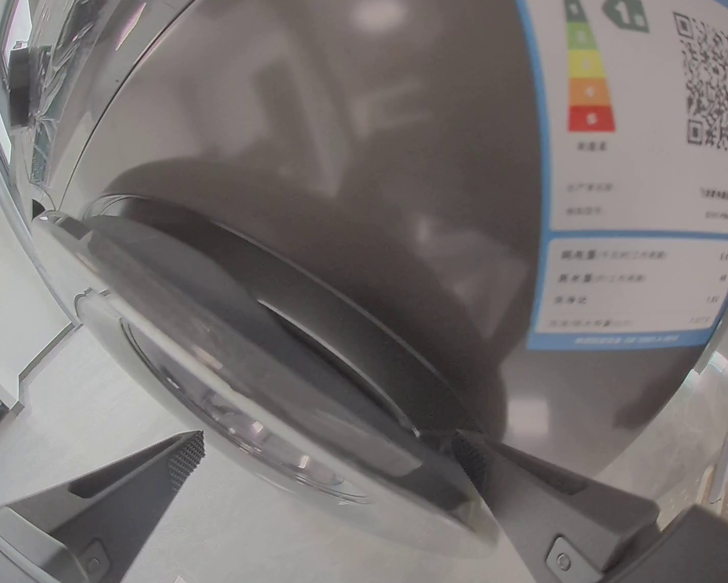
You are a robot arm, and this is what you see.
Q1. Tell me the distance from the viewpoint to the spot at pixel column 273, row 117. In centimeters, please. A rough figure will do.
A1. 5 centimeters

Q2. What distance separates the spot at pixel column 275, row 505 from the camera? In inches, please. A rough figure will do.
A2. 21 inches

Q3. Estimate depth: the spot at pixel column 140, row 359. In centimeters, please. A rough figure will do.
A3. 23 centimeters

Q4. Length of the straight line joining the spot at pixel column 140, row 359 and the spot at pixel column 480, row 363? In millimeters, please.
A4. 330 millimeters

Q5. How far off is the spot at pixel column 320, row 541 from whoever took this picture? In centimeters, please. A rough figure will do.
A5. 45 centimeters

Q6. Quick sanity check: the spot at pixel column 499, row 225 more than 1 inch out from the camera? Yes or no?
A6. yes

